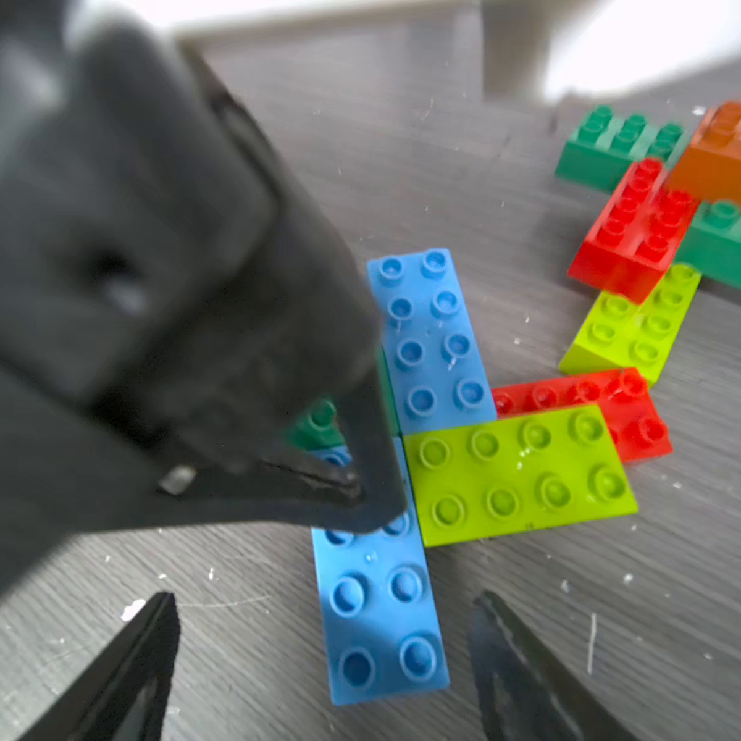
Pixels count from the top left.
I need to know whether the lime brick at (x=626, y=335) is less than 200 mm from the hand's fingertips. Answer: yes
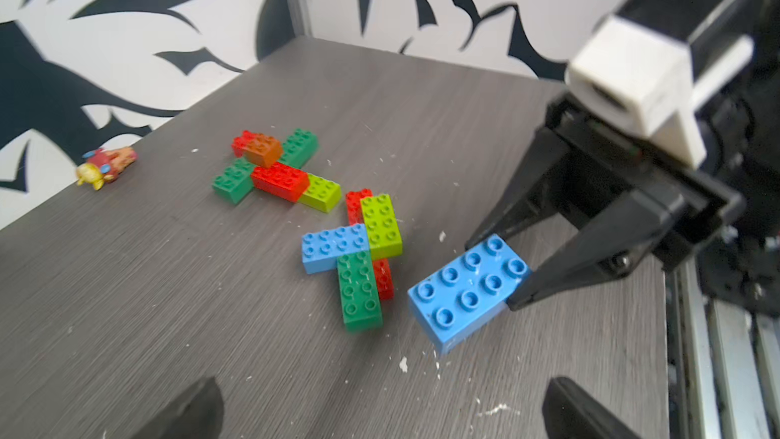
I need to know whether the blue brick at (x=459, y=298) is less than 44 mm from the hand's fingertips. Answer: no
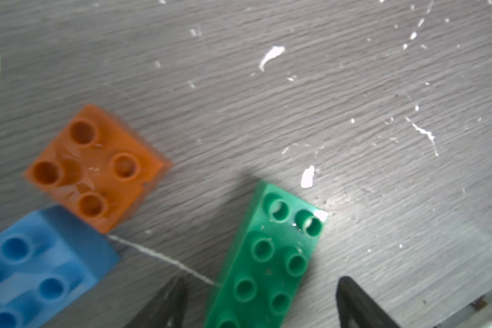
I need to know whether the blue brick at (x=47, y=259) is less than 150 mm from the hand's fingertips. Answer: yes
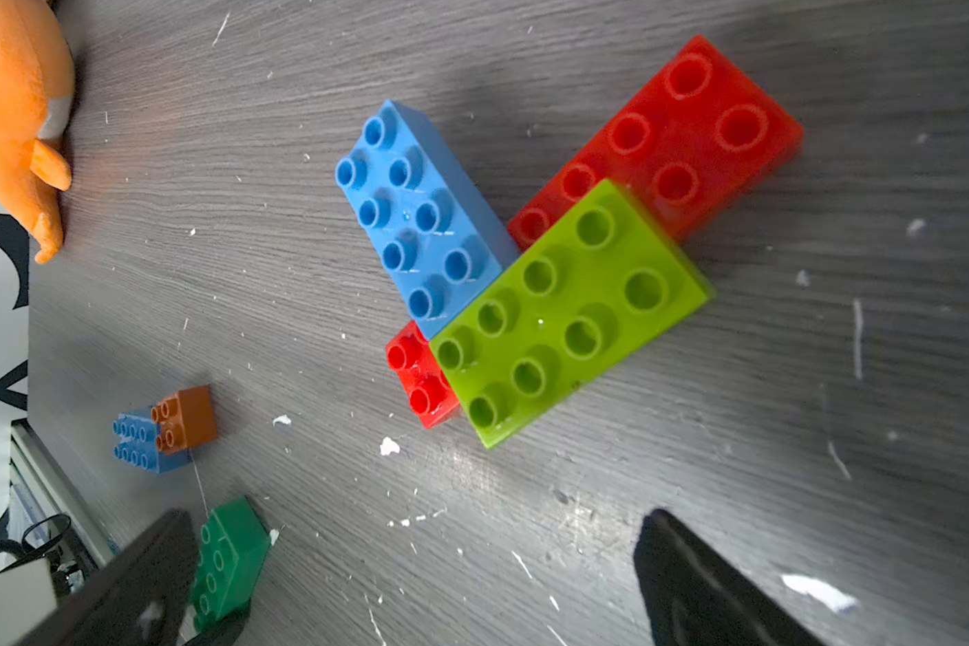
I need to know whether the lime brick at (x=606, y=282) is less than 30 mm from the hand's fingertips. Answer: no
